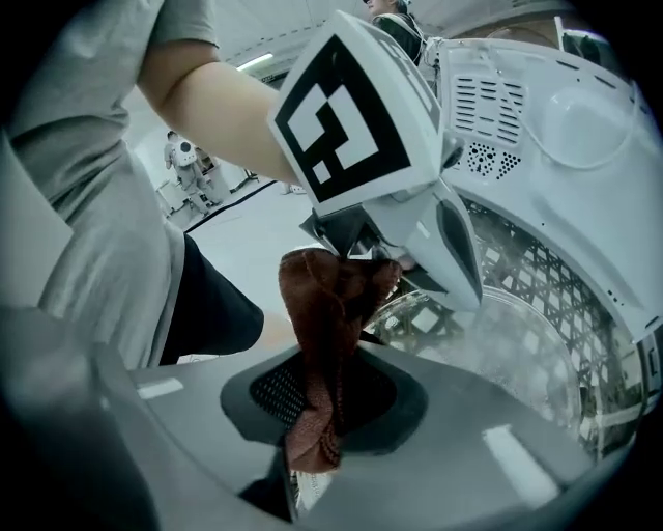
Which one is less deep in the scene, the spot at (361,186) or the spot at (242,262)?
The spot at (361,186).
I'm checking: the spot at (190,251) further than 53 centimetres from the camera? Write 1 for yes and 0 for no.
0
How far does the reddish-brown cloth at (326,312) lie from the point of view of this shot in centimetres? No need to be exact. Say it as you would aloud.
Seven centimetres.
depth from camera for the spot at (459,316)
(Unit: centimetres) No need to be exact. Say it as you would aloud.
Thirteen centimetres.
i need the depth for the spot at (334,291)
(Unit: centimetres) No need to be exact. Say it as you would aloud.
Seven centimetres.
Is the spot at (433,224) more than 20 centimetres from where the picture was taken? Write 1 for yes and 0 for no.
0
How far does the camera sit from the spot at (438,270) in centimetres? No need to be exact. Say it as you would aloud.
Ten centimetres.
